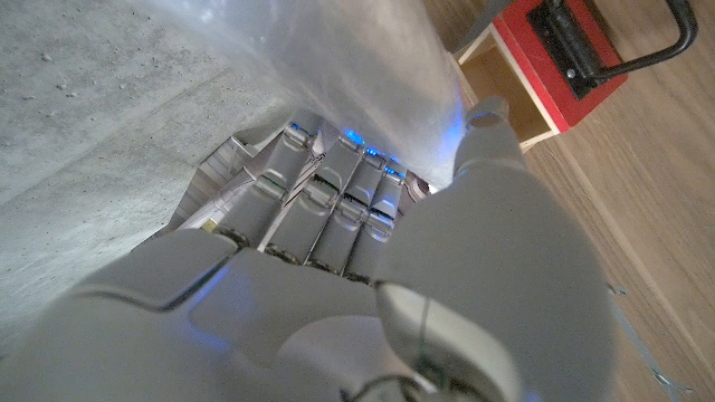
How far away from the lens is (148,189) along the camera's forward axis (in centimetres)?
58.7

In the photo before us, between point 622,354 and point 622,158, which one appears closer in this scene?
point 622,158

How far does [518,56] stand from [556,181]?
23.5 centimetres

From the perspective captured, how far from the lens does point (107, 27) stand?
0.929ft

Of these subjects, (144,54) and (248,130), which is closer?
(144,54)

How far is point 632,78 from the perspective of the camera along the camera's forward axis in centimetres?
23.7

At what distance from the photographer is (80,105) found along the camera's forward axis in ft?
1.094

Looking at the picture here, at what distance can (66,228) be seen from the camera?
515mm

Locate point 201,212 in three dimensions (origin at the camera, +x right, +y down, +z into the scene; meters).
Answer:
(-0.346, 0.007, 0.543)

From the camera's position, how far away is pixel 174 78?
1.280 feet

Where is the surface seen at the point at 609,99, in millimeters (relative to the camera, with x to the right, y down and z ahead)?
(264, -107, 262)

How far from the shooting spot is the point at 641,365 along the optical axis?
427mm

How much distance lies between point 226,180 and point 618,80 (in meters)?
0.709

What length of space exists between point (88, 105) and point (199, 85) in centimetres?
14.8

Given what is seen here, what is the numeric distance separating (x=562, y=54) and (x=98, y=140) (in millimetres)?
617

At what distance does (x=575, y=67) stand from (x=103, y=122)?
597 millimetres

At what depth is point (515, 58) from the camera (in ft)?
0.711

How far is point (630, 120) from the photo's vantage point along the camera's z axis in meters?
0.256

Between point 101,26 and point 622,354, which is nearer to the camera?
point 101,26

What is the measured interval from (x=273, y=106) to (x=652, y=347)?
864mm

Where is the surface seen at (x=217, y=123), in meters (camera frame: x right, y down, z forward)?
(-0.318, -0.177, 0.555)

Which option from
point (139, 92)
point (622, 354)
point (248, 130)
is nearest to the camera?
point (139, 92)

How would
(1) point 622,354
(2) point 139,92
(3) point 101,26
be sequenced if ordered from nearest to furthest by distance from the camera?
(3) point 101,26, (2) point 139,92, (1) point 622,354
